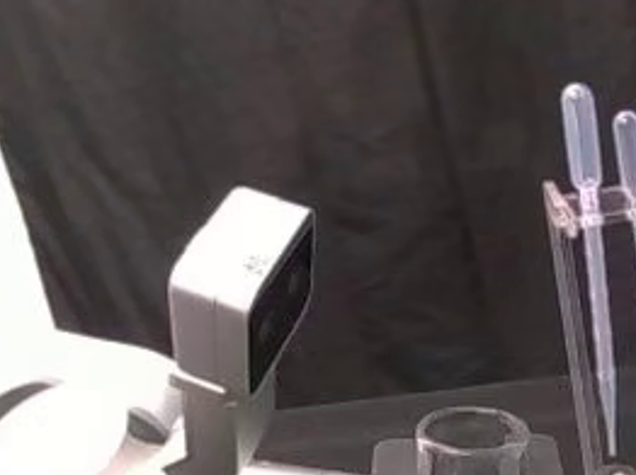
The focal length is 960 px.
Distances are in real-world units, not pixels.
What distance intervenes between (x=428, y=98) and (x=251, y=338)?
3.104 ft

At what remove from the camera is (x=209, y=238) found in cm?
25.8

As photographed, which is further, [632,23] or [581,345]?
[632,23]

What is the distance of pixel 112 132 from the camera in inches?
54.34

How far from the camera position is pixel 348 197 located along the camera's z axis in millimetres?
1254

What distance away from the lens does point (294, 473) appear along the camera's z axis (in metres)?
0.355

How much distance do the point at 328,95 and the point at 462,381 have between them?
0.412 m

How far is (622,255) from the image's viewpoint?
1114 mm

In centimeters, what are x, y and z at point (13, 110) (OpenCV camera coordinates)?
(-44.6, -19.0, 144.0)

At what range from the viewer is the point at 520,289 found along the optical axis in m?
1.195

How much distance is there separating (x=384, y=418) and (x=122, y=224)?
795 mm

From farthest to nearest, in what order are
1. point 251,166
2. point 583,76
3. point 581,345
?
point 251,166
point 583,76
point 581,345

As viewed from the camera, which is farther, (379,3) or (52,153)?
(52,153)

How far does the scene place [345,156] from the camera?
1.237 meters

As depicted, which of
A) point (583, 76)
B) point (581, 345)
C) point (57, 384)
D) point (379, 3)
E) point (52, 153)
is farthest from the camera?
point (52, 153)

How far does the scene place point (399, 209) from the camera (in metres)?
1.229

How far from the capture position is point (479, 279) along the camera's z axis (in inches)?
47.73

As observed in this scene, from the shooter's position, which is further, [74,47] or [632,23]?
[74,47]

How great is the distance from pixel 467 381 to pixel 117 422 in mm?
933

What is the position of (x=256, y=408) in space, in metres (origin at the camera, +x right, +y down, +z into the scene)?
(-0.018, 0.052, 0.307)

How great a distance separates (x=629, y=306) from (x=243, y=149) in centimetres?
54.1

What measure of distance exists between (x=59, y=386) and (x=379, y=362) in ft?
3.043

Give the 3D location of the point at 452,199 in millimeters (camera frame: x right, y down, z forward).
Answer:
(170, -48, 1195)
